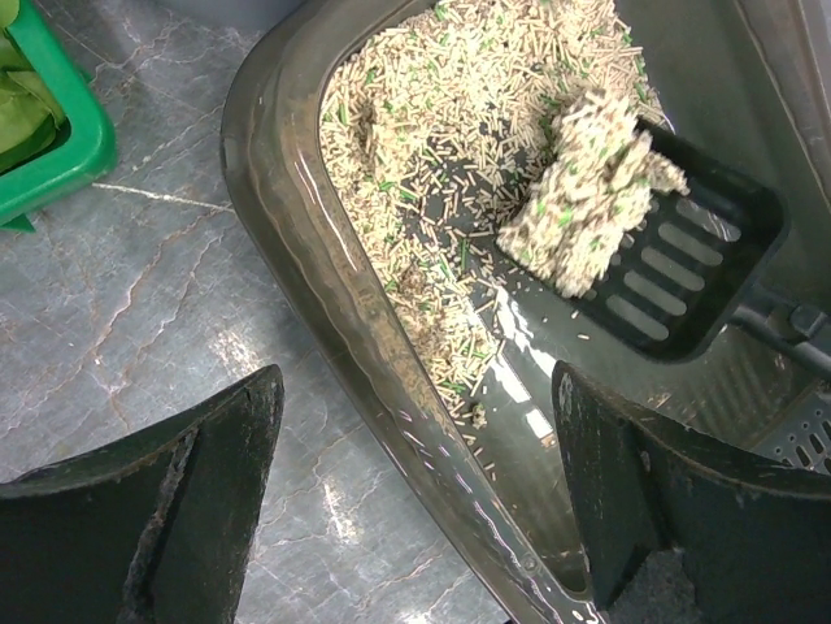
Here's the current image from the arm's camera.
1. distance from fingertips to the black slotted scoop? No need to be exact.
7 in.
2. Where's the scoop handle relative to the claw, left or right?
Right.
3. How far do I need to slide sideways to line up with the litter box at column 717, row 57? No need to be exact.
6 in to the right.
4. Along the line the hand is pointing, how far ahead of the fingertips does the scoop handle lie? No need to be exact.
2 in.
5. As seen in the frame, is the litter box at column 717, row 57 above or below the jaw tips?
Above.
